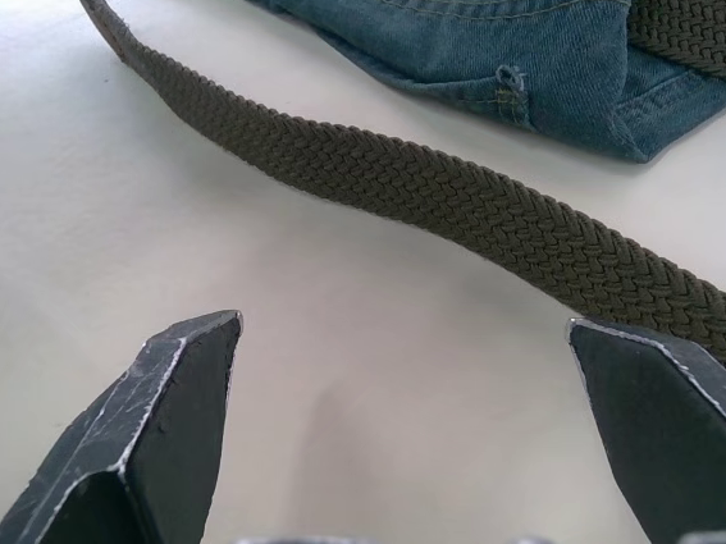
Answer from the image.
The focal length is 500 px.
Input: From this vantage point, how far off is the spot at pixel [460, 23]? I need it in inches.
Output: 7.7 in.
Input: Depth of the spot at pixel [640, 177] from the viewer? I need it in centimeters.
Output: 17.5 cm.
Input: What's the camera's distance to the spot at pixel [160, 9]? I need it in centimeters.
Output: 26.8 cm.
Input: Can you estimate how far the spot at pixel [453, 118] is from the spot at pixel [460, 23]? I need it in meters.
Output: 0.036 m.
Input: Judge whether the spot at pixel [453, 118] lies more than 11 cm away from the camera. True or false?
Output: True.
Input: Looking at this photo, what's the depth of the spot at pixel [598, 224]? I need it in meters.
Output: 0.133 m.
